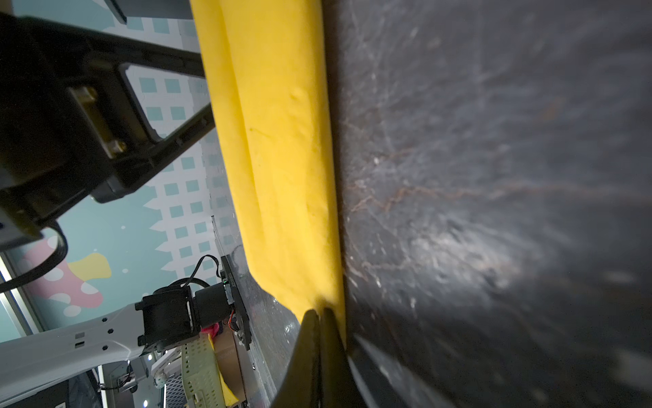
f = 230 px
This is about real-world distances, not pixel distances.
Distance of the point at [376, 202] relative to the point at [360, 379]?
Answer:
6.8 centimetres
Of the point at [376, 202] and the point at [53, 189], is the latter farther from the camera?
Answer:
yes
For the point at [301, 129] and the point at [174, 264], whose distance to the camera is larger?
Answer:
the point at [174, 264]
I'm trying to tell which is farther from the camera, the point at [405, 330] or the point at [360, 379].
Answer:
the point at [360, 379]
Depth reading at the point at [300, 157]?
Answer:
7.6 centimetres
